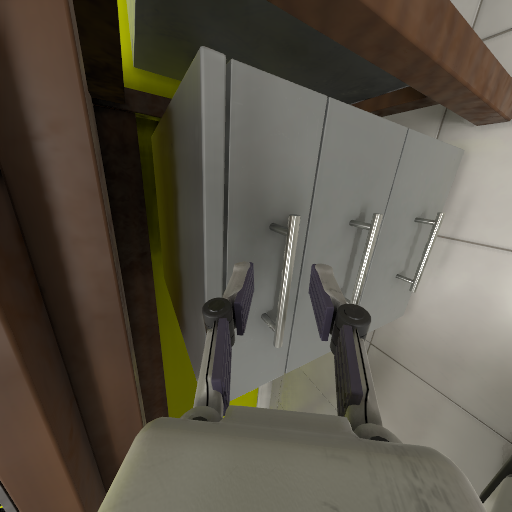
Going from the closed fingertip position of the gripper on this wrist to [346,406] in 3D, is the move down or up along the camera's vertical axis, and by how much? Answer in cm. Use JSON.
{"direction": "down", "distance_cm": 3.0}

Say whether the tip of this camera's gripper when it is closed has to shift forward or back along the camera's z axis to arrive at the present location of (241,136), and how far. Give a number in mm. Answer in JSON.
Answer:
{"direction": "forward", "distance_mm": 60}

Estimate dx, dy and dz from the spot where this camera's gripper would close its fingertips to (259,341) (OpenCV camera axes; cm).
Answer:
(-1.2, 10.5, 16.9)

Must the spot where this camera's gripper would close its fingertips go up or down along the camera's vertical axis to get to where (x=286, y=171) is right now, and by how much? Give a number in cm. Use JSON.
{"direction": "up", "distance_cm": 11.8}

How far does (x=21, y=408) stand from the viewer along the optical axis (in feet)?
0.376

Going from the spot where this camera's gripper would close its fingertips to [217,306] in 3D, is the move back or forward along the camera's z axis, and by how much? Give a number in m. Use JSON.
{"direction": "back", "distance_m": 0.033}

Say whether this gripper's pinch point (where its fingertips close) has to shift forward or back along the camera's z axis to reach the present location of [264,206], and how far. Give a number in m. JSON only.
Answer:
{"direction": "forward", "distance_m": 0.098}

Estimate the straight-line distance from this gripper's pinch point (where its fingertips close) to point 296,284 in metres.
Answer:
0.175

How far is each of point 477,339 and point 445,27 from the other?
598mm

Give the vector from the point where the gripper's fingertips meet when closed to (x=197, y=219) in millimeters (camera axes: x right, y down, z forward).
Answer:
(-81, -62, 88)

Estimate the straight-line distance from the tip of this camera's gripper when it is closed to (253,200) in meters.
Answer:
0.122

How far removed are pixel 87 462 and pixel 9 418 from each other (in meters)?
0.111

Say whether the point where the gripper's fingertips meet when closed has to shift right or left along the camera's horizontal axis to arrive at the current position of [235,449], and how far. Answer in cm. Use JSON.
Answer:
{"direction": "left", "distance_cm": 2.1}

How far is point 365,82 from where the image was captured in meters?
0.534

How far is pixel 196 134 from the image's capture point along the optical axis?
0.191m

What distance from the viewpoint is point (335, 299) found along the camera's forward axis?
0.344ft

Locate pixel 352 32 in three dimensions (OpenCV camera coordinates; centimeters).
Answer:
(9.6, -22.3, 20.3)

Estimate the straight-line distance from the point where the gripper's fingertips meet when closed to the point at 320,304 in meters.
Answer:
0.029

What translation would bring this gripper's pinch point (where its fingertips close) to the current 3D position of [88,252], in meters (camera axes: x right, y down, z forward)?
(-0.132, -0.024, 0.006)

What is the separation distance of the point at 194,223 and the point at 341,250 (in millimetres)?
232
